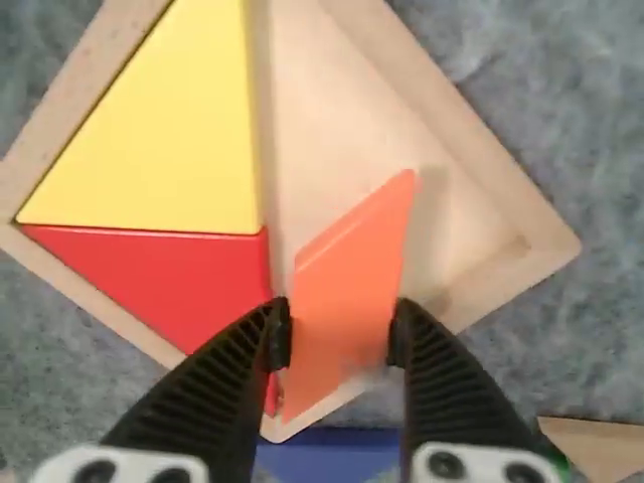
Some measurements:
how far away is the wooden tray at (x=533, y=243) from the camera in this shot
It's 0.136 meters away.
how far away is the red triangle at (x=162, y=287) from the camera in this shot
It's 0.146 meters away.
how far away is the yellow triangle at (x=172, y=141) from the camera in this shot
It's 0.123 meters away.
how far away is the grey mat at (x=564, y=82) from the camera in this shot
It's 0.122 meters away.
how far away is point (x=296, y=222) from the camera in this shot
It's 0.138 meters away.
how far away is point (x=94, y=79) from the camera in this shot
It's 0.118 meters away.
